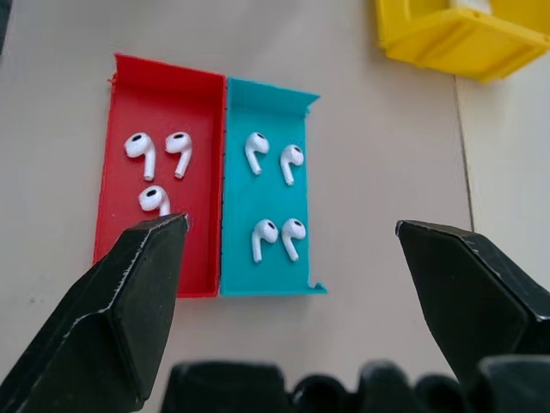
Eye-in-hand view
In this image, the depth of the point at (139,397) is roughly 0.068 metres.
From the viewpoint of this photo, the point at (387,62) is 0.331 metres away.
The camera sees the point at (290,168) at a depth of 0.267 metres.
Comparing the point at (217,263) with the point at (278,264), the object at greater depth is the point at (278,264).
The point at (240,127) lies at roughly 0.259 metres from the camera.
